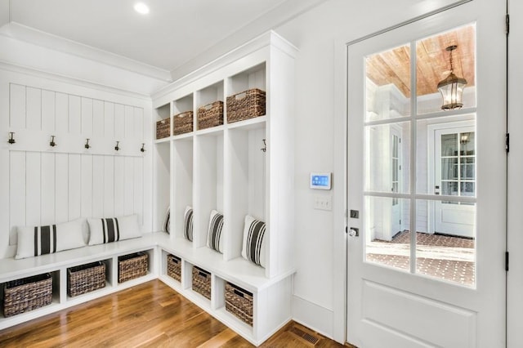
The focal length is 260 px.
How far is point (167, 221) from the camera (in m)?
3.527
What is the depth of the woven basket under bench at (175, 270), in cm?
297.5
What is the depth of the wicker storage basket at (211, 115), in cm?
259.6
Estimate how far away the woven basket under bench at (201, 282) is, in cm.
258.4
